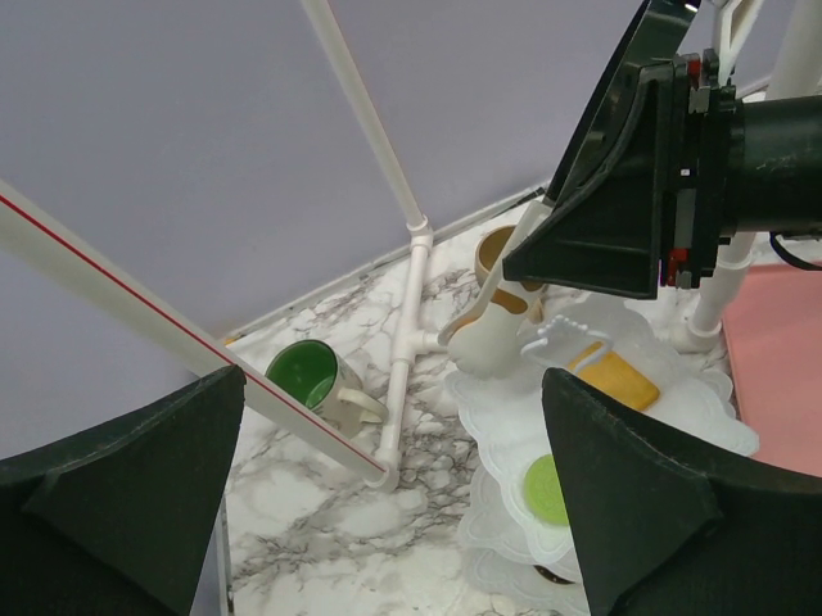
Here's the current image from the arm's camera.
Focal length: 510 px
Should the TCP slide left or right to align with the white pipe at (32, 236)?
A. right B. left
B
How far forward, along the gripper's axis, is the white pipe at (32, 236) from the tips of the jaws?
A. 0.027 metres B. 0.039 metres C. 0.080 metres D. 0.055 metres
C
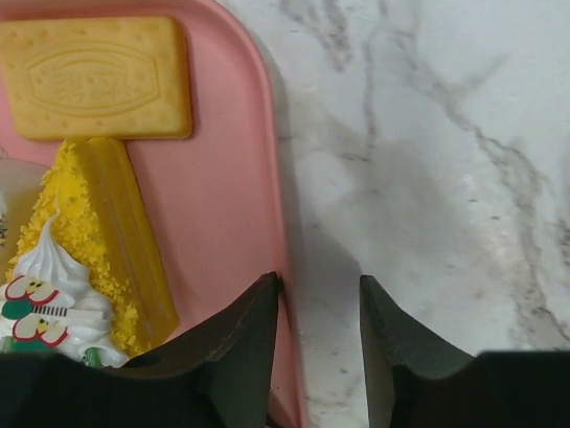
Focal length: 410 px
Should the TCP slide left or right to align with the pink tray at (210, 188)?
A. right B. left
B
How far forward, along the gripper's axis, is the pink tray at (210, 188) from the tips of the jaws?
0.023 metres
